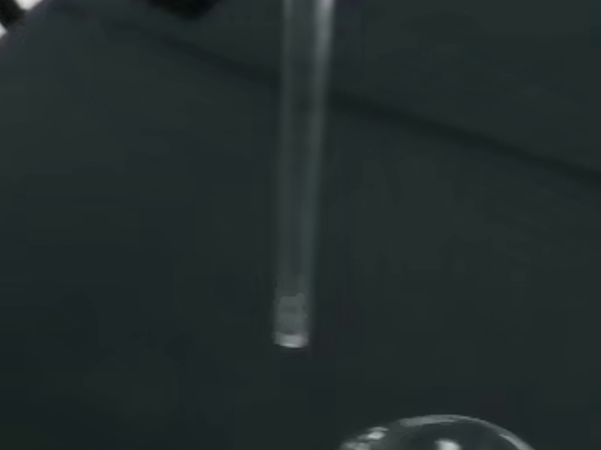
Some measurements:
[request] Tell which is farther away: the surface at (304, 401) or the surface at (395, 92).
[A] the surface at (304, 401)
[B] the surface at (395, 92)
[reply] B
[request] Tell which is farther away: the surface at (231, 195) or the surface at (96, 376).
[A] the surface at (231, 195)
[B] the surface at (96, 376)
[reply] A
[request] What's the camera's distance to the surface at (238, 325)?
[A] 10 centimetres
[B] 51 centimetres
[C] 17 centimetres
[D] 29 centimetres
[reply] B
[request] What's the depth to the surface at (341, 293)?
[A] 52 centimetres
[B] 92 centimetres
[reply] A
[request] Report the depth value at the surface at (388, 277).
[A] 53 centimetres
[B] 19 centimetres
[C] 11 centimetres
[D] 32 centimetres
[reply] A
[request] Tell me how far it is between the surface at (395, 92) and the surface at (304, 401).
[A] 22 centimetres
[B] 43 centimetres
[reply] A
